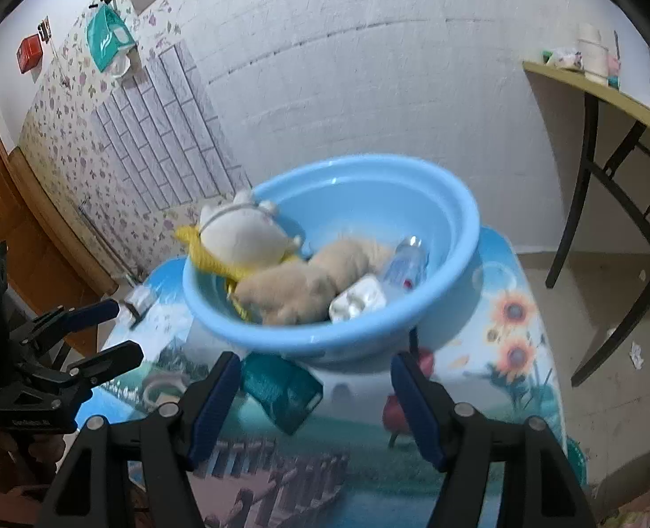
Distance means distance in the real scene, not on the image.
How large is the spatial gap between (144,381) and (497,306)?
15.49 inches

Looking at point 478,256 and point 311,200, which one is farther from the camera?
point 311,200

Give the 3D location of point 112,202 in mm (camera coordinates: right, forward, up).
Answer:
(-1104, 1076, 344)

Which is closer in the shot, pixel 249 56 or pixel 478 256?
pixel 478 256

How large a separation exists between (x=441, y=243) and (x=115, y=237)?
1.740 metres

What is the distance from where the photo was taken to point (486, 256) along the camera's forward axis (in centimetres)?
26.0

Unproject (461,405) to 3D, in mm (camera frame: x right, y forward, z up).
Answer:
(44, 70, -44)

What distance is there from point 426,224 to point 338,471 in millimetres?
229

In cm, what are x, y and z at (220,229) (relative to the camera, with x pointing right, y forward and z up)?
(-8.4, 20.8, 2.9)

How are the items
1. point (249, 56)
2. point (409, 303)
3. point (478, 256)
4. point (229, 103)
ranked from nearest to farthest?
1. point (409, 303)
2. point (478, 256)
3. point (249, 56)
4. point (229, 103)

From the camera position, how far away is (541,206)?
2.192ft

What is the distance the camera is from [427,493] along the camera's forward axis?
11.9cm

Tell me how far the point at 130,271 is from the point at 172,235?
15.35 inches

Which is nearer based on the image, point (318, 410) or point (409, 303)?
point (409, 303)

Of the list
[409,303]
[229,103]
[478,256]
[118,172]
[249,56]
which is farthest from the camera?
[118,172]

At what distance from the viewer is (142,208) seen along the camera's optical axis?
1074mm

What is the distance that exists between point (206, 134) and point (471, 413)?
95.7 centimetres

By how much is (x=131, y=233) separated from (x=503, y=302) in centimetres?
160.7

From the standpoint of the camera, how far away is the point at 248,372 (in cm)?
22.2

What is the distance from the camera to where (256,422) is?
0.629 ft

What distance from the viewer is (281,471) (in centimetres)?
15.5

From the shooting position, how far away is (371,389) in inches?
7.57

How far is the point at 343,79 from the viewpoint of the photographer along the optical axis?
1.931 feet
